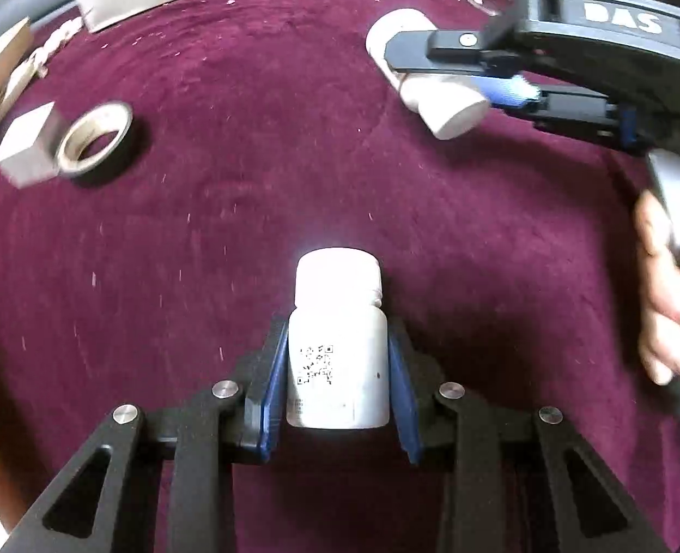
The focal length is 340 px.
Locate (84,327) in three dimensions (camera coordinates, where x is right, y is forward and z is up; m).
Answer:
(-0.118, 0.122, -0.026)

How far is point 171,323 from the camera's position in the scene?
12.8 centimetres

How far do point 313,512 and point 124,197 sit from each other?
0.571ft

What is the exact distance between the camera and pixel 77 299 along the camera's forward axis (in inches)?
5.00

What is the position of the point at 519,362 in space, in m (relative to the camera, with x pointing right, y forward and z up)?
(0.078, 0.128, -0.039)

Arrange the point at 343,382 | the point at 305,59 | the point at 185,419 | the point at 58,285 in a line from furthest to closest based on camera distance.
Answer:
the point at 305,59, the point at 58,285, the point at 343,382, the point at 185,419

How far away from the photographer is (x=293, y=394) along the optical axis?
3.92 inches

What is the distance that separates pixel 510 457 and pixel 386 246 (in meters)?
0.101

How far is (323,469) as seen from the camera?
110mm

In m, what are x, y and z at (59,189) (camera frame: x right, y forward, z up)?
(-0.176, 0.151, 0.050)

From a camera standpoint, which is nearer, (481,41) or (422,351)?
(481,41)

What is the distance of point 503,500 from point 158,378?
125 mm

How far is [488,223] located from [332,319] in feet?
0.330

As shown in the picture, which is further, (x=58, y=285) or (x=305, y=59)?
(x=305, y=59)

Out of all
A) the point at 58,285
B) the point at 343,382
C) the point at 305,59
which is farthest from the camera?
the point at 305,59

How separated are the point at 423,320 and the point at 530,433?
0.234 ft

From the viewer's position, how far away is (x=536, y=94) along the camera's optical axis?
0.394ft

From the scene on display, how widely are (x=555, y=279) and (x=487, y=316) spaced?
4.7 cm

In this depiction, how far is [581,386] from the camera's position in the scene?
123 mm

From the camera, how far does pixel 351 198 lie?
15.6cm

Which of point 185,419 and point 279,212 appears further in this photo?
point 279,212

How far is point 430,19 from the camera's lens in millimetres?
246

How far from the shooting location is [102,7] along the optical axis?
0.687 feet
